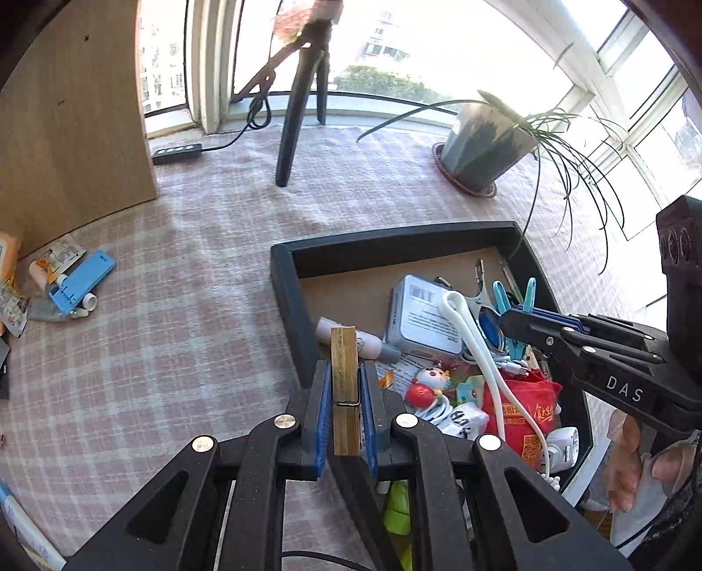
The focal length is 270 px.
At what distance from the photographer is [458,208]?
0.348 meters

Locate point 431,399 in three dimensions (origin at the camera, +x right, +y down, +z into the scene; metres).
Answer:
(0.065, 0.079, 0.193)

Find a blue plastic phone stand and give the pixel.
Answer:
(81, 282)

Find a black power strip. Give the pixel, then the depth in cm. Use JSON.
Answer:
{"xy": [177, 153], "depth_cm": 24.0}

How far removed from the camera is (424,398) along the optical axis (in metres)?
0.192

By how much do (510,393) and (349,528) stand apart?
0.177m

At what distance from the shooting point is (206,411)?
0.574ft

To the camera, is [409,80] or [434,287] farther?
[409,80]

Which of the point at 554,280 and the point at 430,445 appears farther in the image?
the point at 554,280

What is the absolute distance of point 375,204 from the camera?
0.302 metres

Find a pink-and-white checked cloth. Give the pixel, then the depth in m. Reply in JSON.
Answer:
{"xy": [185, 334], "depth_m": 0.192}

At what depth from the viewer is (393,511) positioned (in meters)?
0.160

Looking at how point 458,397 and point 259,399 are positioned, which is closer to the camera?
point 259,399

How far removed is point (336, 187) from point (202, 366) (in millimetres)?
235

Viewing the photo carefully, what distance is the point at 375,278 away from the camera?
0.850ft

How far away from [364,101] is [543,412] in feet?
1.666

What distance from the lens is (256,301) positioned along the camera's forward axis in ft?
0.724

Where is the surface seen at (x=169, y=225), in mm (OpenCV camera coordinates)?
(-177, -72, 221)

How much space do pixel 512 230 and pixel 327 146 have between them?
273 millimetres

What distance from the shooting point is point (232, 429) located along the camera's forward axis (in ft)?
0.577
